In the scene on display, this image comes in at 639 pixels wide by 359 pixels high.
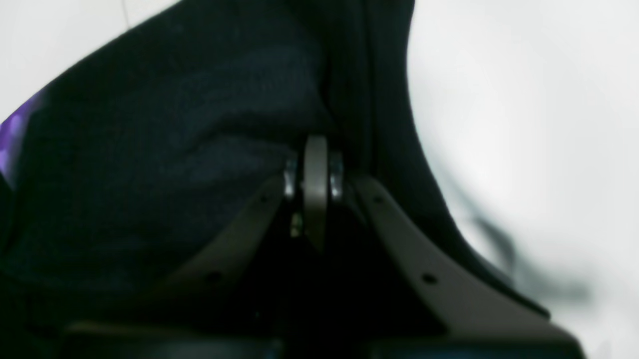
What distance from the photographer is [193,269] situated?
6.1 cm

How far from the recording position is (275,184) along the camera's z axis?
0.093 m

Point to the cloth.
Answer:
(151,150)

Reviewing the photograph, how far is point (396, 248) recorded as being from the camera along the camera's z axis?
2.61 inches

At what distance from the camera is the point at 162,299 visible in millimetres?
52

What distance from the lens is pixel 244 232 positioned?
7.3 cm

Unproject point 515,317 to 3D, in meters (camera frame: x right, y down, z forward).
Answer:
(0.035, 0.025, 0.049)

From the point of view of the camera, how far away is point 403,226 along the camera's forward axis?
74 millimetres

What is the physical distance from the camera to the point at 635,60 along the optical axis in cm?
11.4

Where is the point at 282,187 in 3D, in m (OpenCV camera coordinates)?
(-0.012, 0.003, 0.091)

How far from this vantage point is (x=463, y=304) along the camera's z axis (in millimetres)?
52
